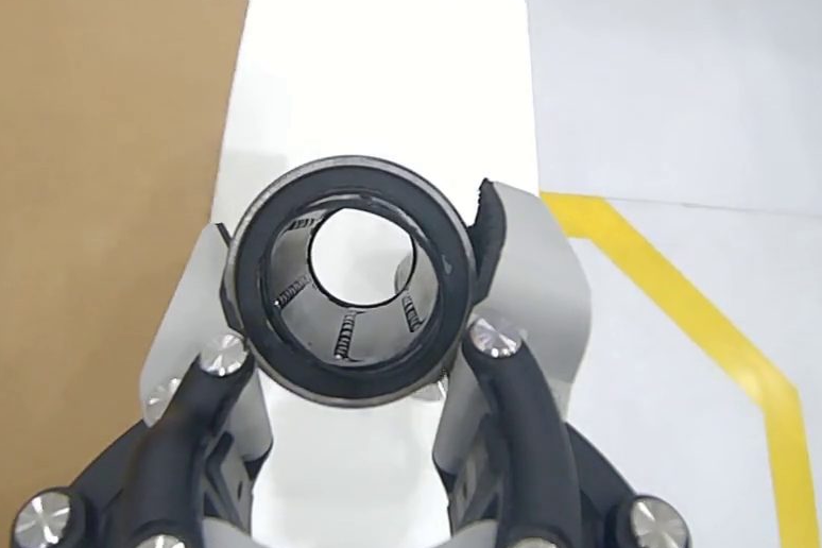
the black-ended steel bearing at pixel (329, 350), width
4.8cm, roughly.

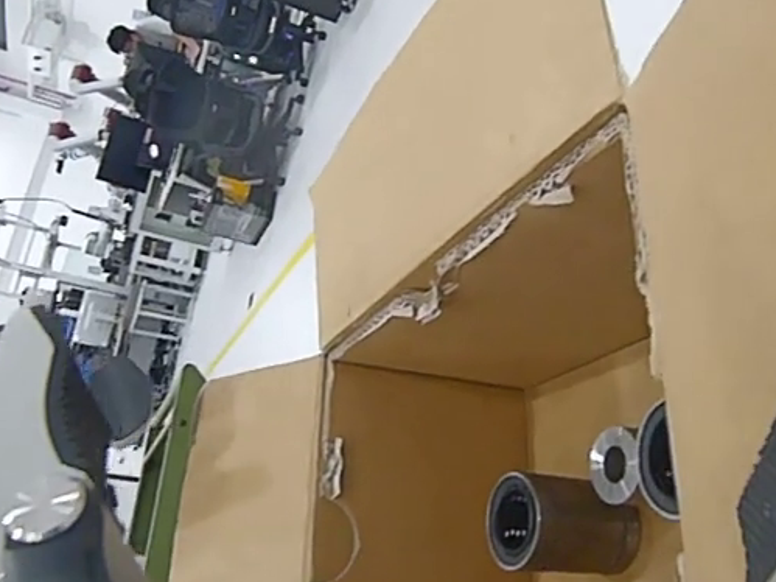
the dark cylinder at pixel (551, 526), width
5.3cm, roughly.

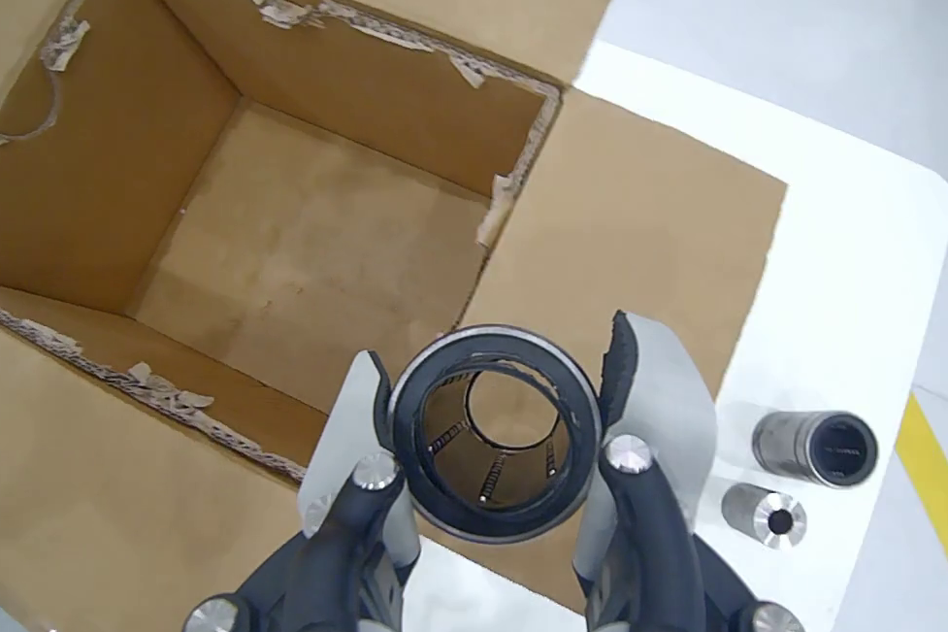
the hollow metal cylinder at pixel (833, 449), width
4.6cm, roughly.

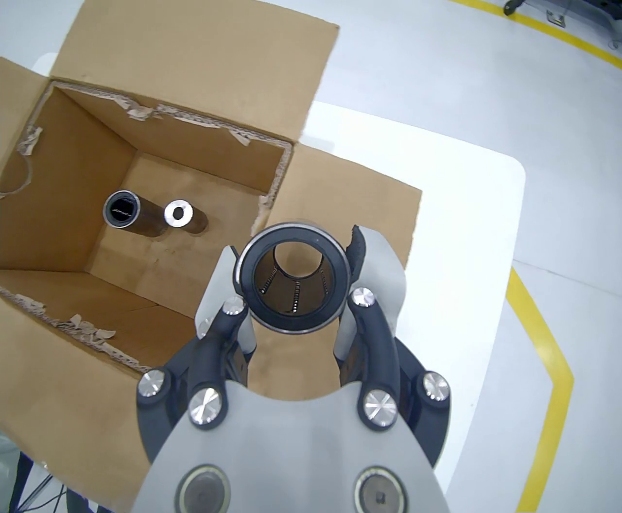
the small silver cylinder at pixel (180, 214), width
3.4cm, roughly.

